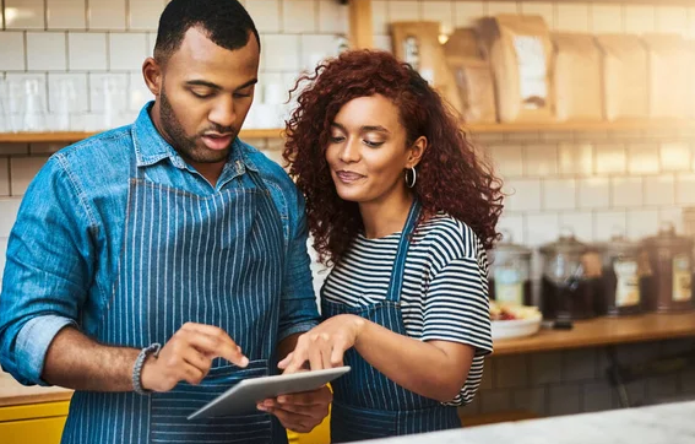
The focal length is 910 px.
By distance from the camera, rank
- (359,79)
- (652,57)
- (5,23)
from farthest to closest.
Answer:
(652,57)
(5,23)
(359,79)

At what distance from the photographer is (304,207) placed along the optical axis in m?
2.00

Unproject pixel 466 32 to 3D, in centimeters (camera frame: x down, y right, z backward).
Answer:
(-77, 48, -371)

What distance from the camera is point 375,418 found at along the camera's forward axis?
6.30 feet

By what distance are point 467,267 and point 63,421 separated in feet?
5.06

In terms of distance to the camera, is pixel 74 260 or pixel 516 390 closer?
pixel 74 260

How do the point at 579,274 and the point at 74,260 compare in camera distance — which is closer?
the point at 74,260

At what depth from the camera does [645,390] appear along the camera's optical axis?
4.10m

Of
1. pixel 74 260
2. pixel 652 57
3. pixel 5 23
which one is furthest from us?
pixel 652 57

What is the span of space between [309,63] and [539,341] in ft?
4.30

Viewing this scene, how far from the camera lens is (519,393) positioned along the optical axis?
391 cm

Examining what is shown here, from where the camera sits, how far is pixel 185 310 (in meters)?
1.69

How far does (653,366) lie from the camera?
10.1 ft

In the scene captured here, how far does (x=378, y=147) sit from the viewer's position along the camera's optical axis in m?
1.92

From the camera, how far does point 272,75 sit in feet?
11.3

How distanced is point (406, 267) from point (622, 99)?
220 centimetres

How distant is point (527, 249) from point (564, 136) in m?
0.59

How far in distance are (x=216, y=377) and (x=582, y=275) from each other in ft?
7.44

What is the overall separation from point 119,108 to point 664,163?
96.8 inches

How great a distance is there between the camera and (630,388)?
4082mm

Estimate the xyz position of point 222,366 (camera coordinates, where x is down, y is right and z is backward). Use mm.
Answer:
(274, -238, -1742)

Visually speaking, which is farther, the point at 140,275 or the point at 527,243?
the point at 527,243

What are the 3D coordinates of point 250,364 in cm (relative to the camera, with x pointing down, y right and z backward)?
(28, -19, -178)
